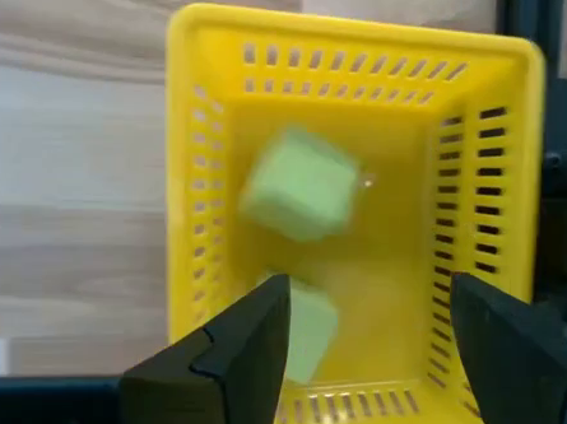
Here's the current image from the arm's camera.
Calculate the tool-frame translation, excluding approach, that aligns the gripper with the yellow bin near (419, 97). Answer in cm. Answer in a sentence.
Aligning the claw with the yellow bin near (419, 97) in the gripper's frame takes 2.3 cm right and 4.4 cm up.
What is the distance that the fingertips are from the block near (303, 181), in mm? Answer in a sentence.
The straight-line distance between the gripper tips and the block near (303, 181) is 56 mm.
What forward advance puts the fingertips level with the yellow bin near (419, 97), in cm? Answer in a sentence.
Along the tool axis, the yellow bin near (419, 97) sits beyond the tool tip by 7.8 cm.
